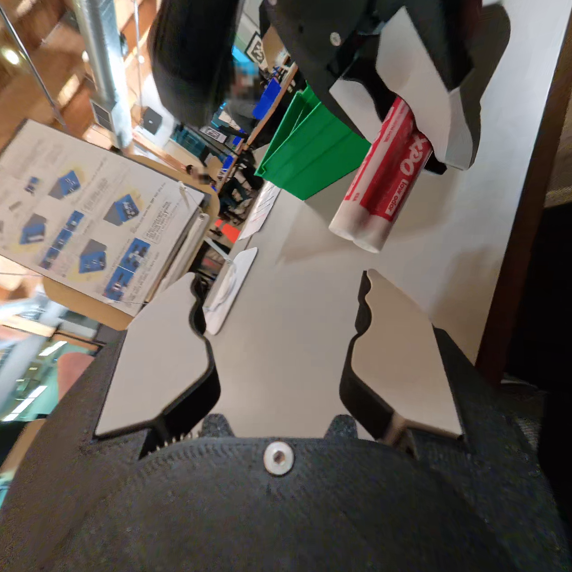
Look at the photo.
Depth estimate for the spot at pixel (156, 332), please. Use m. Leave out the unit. 0.085
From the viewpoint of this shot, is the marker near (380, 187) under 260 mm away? yes
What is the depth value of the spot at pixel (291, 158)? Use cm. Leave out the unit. 38.1
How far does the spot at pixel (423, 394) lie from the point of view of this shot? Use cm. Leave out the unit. 6.6
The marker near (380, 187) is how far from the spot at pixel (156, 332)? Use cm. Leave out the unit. 13.8
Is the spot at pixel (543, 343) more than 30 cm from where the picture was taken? no
